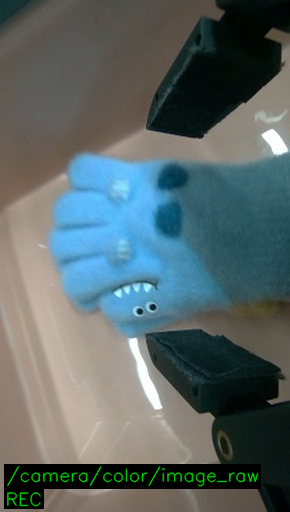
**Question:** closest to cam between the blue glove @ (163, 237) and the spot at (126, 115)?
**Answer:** The blue glove @ (163, 237)

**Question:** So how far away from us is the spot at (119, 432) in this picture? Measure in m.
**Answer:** 0.139 meters

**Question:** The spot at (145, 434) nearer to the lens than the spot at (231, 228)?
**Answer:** No

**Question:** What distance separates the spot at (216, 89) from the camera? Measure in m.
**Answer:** 0.073 meters

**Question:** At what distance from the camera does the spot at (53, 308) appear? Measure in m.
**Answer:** 0.157 meters

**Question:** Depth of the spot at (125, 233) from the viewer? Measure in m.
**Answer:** 0.127 meters

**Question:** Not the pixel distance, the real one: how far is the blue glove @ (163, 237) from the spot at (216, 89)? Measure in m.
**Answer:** 0.055 meters

